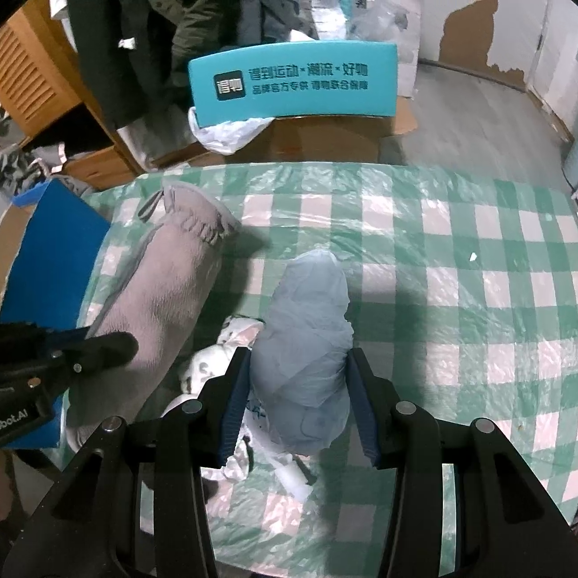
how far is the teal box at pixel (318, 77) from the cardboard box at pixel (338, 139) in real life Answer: approximately 14.0 centimeters
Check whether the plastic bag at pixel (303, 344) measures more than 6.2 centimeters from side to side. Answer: no
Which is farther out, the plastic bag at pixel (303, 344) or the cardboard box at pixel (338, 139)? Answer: the cardboard box
